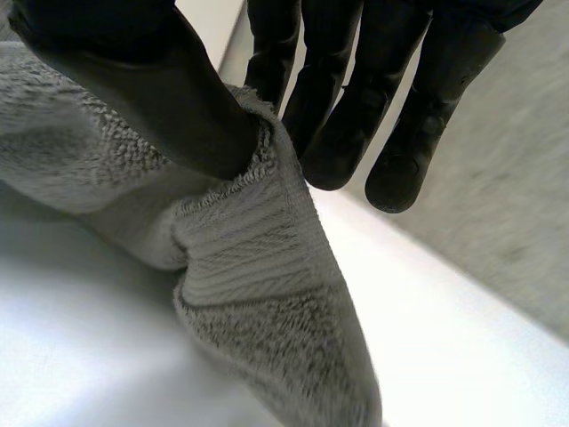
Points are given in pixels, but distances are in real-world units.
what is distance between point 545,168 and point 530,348 25.9 cm.
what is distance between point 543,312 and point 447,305 16.7 cm.
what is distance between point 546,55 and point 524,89 5.1 cm.
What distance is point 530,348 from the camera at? 46.6 cm.
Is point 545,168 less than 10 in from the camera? No.
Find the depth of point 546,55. 51.1 cm.
